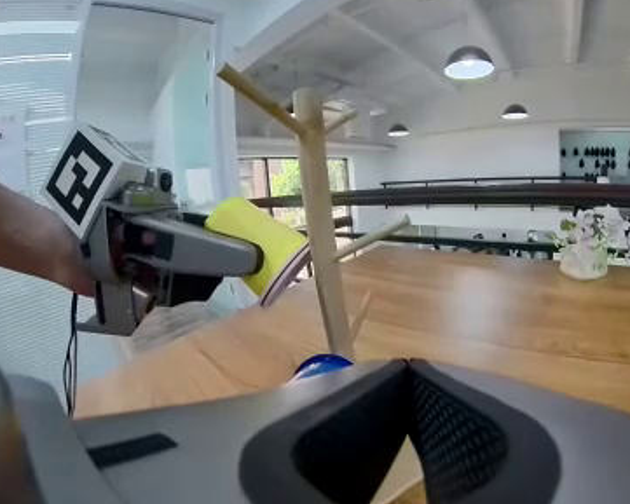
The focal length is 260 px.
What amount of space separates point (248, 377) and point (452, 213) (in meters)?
7.724

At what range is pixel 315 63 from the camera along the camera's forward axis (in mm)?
4682

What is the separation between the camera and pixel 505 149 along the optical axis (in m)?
5.313

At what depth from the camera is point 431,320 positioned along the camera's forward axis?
0.475 meters

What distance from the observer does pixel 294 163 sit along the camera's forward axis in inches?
269.77

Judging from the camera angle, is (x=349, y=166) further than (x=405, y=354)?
Yes

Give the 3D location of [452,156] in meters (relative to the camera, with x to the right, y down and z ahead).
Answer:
(3.685, -2.723, 6.320)

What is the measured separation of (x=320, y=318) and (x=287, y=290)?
205mm

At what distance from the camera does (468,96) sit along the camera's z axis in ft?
17.506

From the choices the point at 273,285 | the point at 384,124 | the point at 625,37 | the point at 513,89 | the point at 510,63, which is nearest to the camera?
the point at 273,285

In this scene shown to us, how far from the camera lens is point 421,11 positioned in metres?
2.929

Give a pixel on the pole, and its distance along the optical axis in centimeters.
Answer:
(320, 227), 19.9 centimeters

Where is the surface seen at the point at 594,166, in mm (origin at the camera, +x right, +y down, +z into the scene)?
(6905, -2222, 3976)

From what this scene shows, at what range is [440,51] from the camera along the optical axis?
401.8 cm

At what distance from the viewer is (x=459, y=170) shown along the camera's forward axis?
20.779ft

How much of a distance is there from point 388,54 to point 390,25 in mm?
1009

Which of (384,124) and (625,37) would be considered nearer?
(625,37)

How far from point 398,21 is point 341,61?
1.648 m
